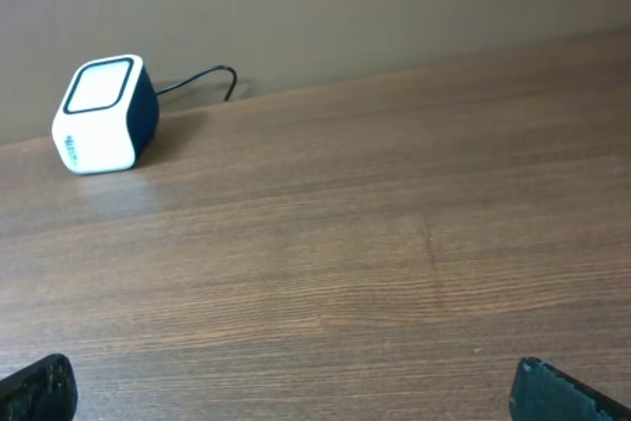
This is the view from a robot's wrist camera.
> How far should you strafe to line up with the white barcode scanner? No need to be exact.
Just about 20cm to the left.
> Is the gripper going to be short of the white barcode scanner even after moving 70cm in the direction it points? Answer yes or no.
No
